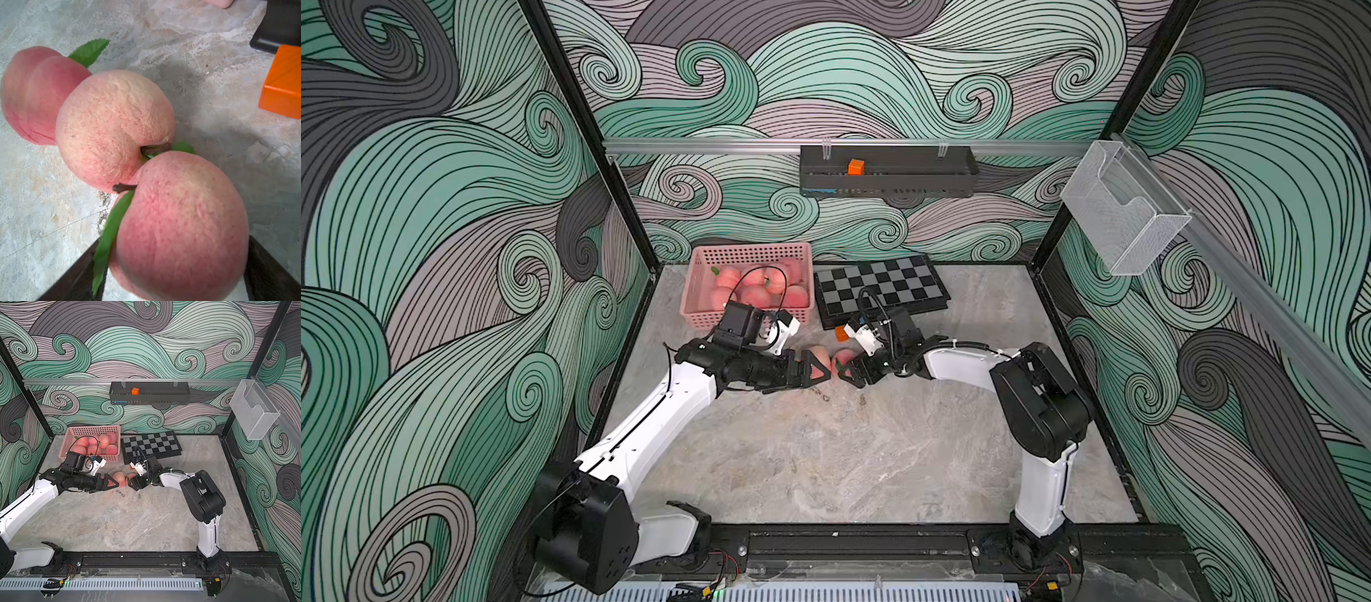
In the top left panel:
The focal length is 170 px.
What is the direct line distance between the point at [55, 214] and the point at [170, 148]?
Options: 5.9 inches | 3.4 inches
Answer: 5.9 inches
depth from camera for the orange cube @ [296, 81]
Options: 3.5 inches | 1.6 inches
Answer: 3.5 inches
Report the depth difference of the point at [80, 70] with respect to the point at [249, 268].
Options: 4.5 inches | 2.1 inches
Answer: 2.1 inches
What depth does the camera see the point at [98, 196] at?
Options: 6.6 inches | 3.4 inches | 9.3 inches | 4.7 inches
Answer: 6.6 inches
